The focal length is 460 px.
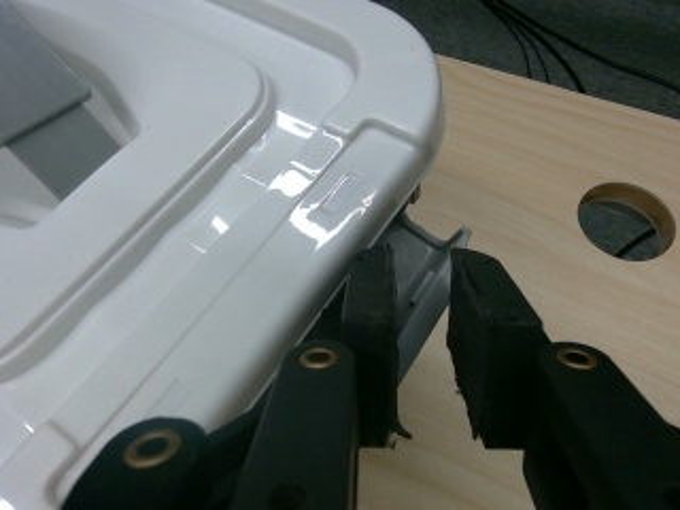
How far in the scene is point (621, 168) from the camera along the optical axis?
24.8cm

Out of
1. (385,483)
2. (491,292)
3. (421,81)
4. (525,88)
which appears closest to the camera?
(491,292)

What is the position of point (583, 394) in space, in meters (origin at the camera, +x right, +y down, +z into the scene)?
(0.032, 0.018, 0.058)

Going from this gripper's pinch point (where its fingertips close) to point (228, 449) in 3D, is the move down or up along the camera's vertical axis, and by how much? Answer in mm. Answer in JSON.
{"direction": "down", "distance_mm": 20}

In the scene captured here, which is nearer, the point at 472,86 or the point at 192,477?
the point at 192,477

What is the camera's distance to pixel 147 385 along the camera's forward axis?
8.8 centimetres

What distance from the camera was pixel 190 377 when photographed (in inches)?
3.44

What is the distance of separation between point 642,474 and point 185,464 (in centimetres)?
5.0

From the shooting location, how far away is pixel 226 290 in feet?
0.315

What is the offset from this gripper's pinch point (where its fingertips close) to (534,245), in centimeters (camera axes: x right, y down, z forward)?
(8.2, -1.1, 12.1)

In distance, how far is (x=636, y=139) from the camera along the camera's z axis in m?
0.257

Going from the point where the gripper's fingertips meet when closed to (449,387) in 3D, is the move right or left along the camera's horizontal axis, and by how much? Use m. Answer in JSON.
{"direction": "right", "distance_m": 0.030}

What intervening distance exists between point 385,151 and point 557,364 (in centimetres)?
6.8

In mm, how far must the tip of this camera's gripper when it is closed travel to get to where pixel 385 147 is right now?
35

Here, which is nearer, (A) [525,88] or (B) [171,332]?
(B) [171,332]

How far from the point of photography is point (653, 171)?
24.5cm

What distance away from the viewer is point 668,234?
230 mm

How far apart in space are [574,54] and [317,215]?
1.361m

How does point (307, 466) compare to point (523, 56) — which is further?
point (523, 56)

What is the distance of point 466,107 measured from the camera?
28.5 centimetres

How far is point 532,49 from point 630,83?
0.877 feet

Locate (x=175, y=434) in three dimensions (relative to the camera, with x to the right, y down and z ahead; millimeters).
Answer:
(-21, 23, 61)

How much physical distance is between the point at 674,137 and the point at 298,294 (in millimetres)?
273

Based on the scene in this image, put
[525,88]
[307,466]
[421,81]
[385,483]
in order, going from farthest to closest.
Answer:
[525,88]
[385,483]
[421,81]
[307,466]

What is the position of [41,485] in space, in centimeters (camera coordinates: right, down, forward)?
(-4.8, 3.7, 7.9)

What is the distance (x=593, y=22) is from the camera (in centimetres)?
123.1

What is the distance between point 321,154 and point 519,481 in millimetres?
155
